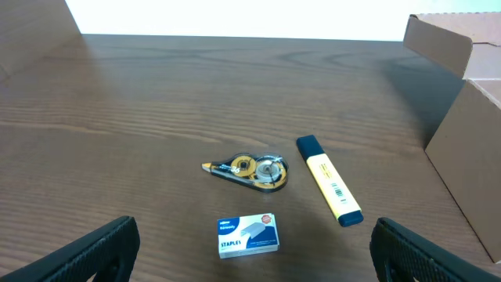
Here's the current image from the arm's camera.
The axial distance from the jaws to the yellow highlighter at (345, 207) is 11.8 cm.
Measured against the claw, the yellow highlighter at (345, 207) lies right.
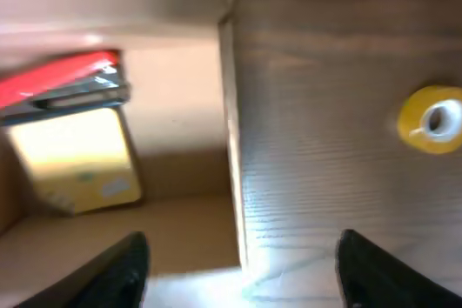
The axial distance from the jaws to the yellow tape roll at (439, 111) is 16.5 cm.
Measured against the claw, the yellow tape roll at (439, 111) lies right.
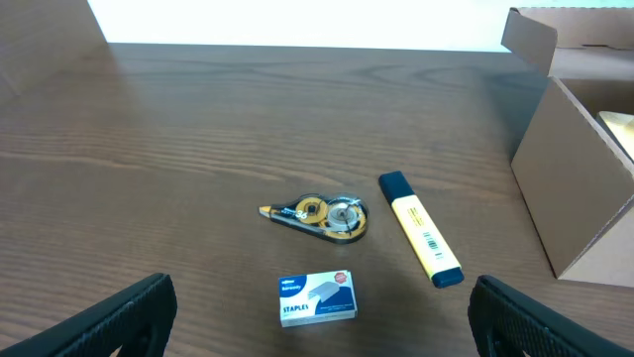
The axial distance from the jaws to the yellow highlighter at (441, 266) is 11.6 cm.
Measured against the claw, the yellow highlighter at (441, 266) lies right.
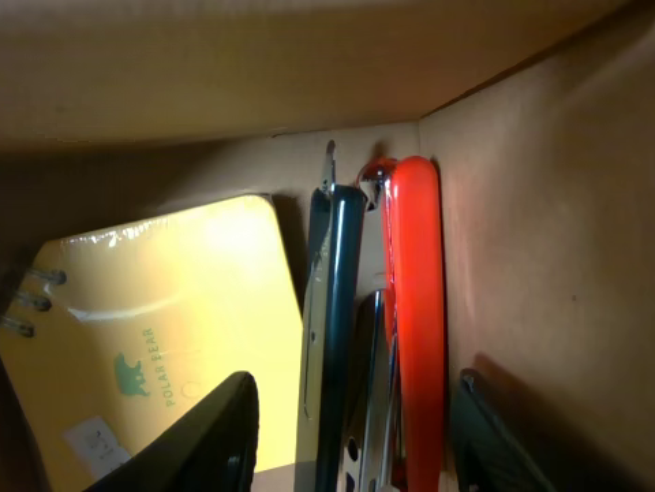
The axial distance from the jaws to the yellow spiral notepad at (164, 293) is 3.3 cm.
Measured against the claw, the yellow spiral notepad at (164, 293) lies left.
